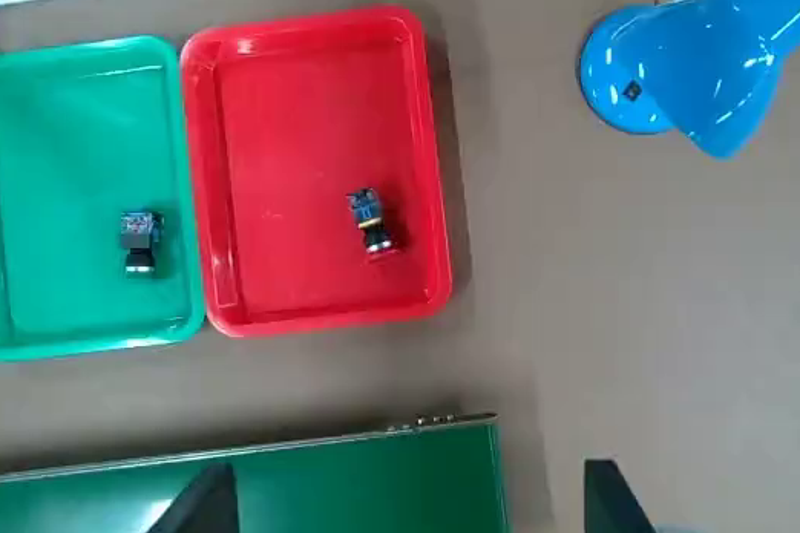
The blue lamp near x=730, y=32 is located 12 inches from the end effector's fingertips.
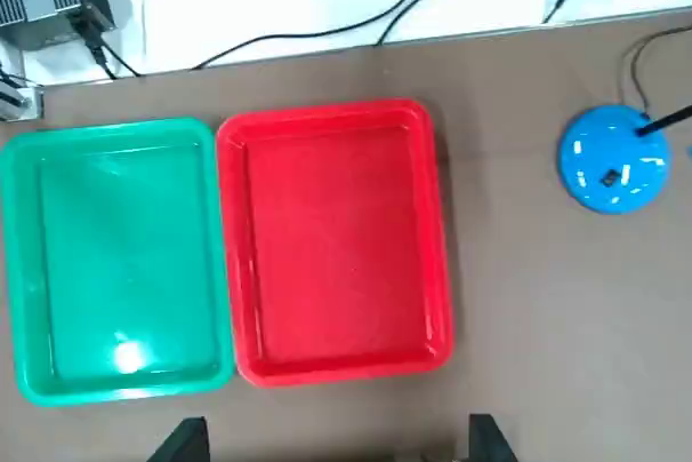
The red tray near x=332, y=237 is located 16 inches from the end effector's fingertips.
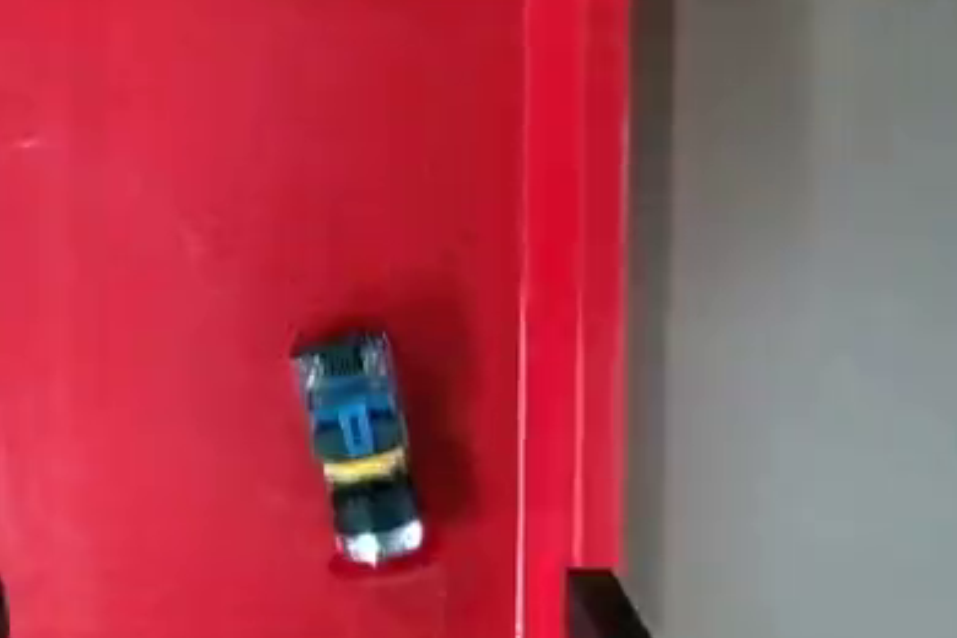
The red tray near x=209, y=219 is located 7 inches from the end effector's fingertips.
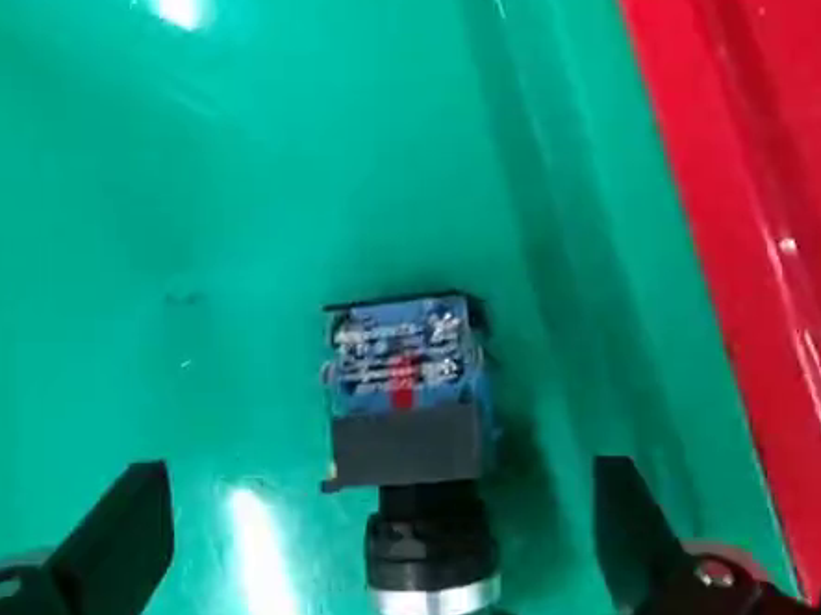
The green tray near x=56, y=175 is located 5 inches from the end effector's fingertips.
